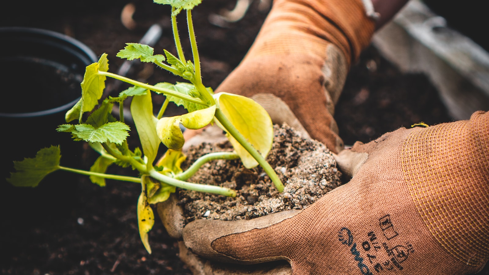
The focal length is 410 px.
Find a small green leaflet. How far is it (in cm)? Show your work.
Pixel: (145, 125)
Edges: (139, 95), (152, 166)
Span in the image = sqrt((152 - 139)^2 + (166 - 95)^2) = 72 px
Physical span: about 4.7 cm
Depth = focal length * physical span / span in the image = 410 * 4.7 / 72 = 26.8 cm
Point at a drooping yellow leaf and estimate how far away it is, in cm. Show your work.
Pixel: (247, 125)
Edges: (231, 94), (264, 156)
Span in the image = sqrt((264 - 231)^2 + (156 - 94)^2) = 70 px
Physical span: about 4.9 cm
Depth = focal length * physical span / span in the image = 410 * 4.9 / 70 = 28.7 cm
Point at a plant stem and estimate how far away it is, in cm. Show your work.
Pixel: (154, 87)
Edges: (98, 72), (207, 105)
Span in the image = sqrt((207 - 98)^2 + (105 - 72)^2) = 114 px
Physical span: about 6.7 cm
Depth = focal length * physical span / span in the image = 410 * 6.7 / 114 = 24.1 cm
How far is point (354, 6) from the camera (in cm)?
37.7
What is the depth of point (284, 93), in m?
0.329
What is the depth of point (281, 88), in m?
0.329
